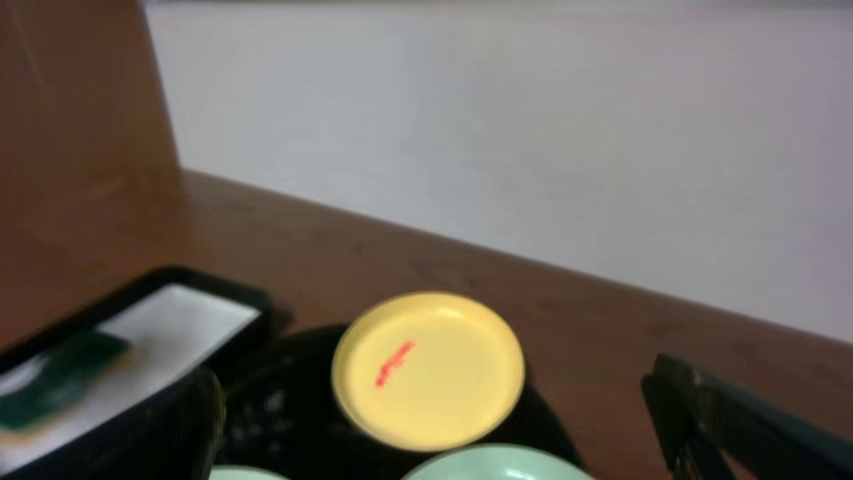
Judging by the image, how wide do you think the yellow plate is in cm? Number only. 18.2
